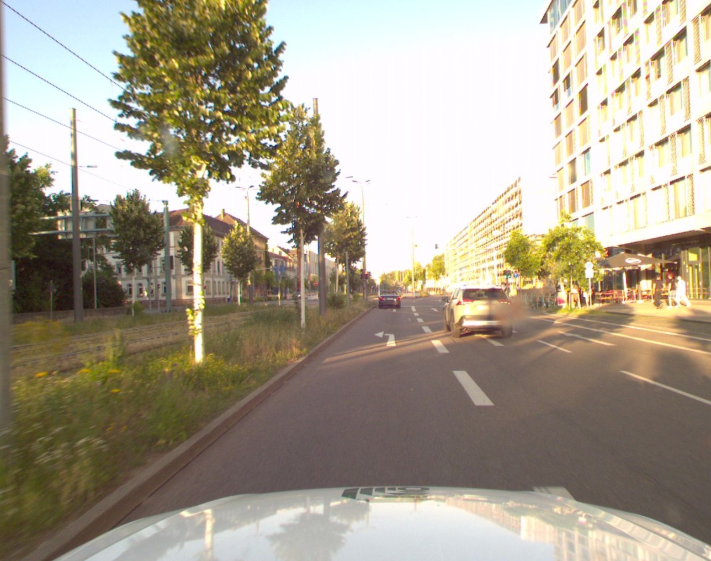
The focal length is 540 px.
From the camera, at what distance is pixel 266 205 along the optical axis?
62.4 ft

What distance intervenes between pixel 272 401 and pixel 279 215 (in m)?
12.1

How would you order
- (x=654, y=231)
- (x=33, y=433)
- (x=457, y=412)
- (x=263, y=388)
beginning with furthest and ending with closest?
(x=654, y=231) > (x=263, y=388) > (x=457, y=412) > (x=33, y=433)

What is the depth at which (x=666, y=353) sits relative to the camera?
12.0 meters

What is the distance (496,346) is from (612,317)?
575 inches

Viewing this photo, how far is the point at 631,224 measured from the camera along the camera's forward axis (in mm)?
38258

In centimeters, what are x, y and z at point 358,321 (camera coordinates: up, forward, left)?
(-193, 2507, -18)

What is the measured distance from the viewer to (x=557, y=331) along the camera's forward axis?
18475 mm

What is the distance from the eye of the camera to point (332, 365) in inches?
428

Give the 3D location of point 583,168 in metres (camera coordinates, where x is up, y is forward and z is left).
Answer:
(11.25, 53.54, -23.19)

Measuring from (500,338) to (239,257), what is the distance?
36.4m

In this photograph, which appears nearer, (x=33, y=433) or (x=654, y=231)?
(x=33, y=433)

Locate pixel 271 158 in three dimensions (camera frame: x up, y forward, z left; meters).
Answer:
(2.13, 9.56, 1.47)

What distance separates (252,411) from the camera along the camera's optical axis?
675 centimetres

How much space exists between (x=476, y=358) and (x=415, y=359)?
1354 millimetres

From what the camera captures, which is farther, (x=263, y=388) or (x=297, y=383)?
(x=297, y=383)

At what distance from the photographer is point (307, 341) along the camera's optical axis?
13.3 metres

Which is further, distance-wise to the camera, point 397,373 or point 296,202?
point 296,202

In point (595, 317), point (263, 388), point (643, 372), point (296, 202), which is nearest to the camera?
point (263, 388)

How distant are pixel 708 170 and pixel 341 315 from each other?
72.9ft

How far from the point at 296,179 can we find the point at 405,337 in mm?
6669

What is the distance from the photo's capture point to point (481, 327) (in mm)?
15299

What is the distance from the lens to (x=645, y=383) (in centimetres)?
840
